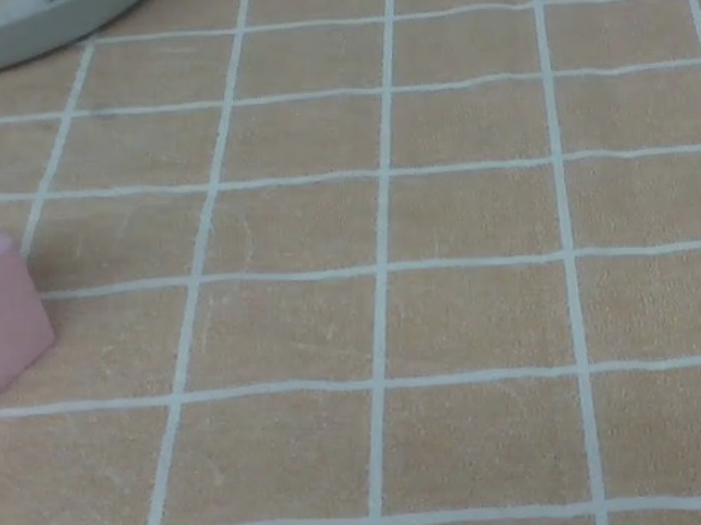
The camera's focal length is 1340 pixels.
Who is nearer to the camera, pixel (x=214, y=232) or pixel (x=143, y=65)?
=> pixel (x=214, y=232)
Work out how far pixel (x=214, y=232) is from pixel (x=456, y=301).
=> 72 mm
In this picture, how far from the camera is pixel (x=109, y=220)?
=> 373 mm
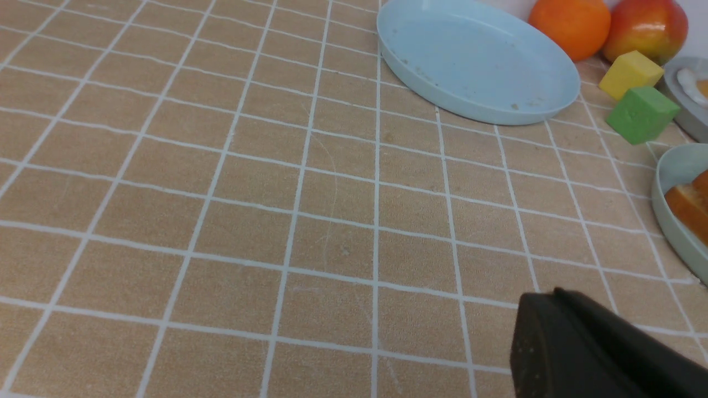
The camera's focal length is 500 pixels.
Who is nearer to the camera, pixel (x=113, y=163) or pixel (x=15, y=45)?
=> pixel (x=113, y=163)
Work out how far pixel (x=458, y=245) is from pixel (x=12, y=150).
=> 253 mm
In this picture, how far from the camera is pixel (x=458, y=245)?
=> 297 mm
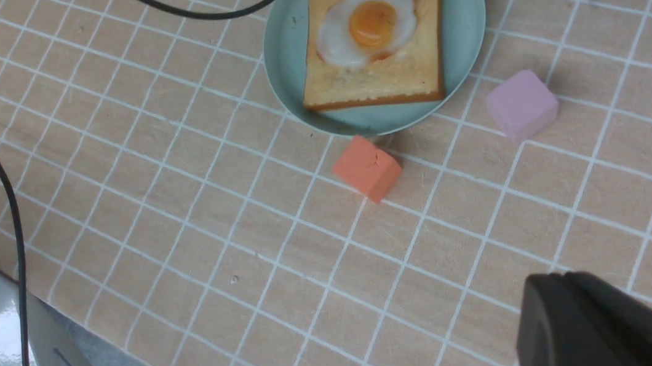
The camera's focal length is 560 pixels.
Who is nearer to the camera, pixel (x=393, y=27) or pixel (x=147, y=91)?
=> pixel (x=393, y=27)
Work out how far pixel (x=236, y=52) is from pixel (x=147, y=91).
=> 97 mm
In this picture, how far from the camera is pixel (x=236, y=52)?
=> 519 mm
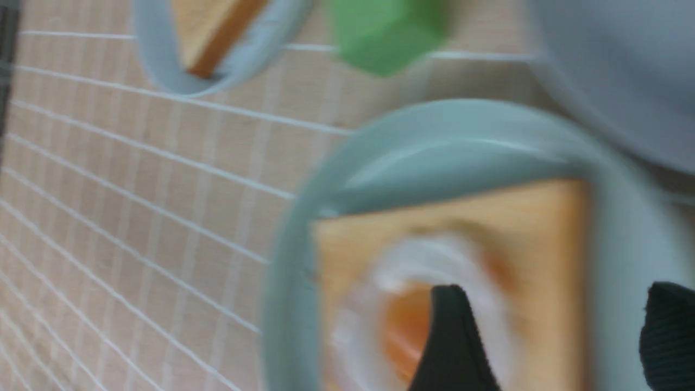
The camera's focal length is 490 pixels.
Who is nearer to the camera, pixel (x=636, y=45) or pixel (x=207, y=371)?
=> pixel (x=636, y=45)
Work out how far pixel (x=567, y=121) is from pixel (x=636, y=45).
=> 32 mm
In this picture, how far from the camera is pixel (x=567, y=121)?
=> 182 mm
